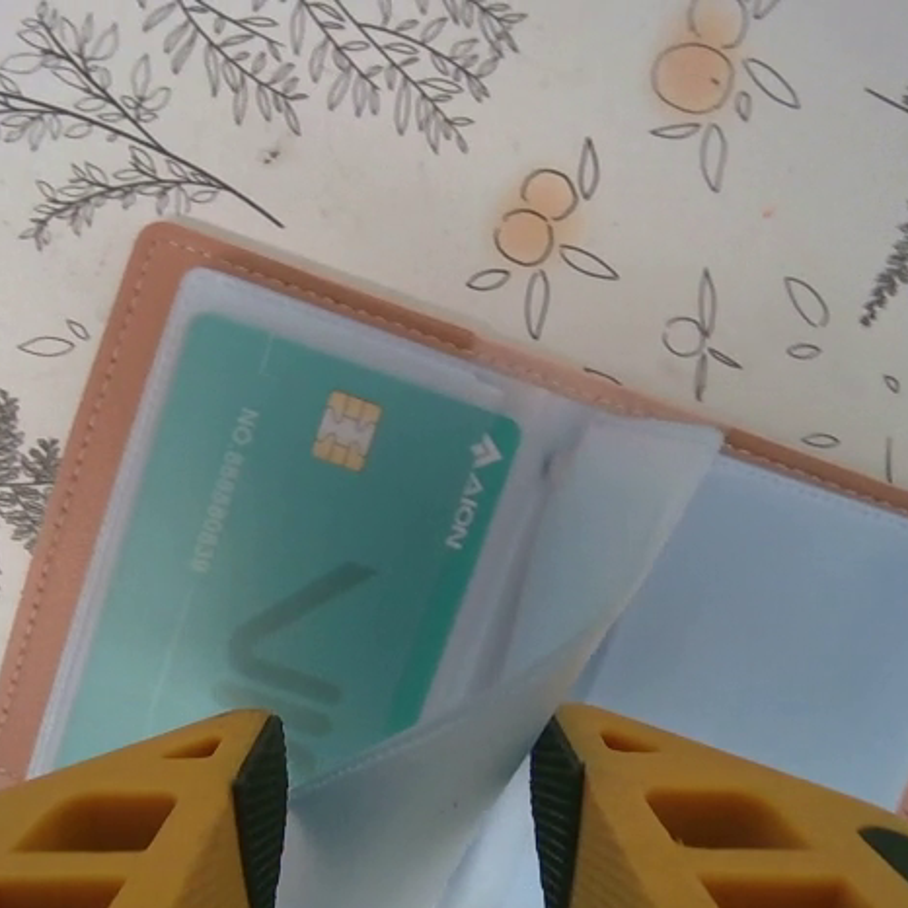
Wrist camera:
Is the card holder @ column 106, row 470 sitting left or right of the fingertips? Answer in a sentence. Answer: The lateral correction needed for the card holder @ column 106, row 470 is to the left.
How far must you still advance to be level with the green credit card @ column 304, row 567? [inches] Answer in a sentence. Answer: To be level with the green credit card @ column 304, row 567, the gripper must still advance 1.4 inches.
Relative to the TCP, is the green credit card @ column 304, row 567 off to the right? Answer: no
Going 5 inches along the direction the fingers point: short of the card holder @ column 106, row 470 still? Answer: no
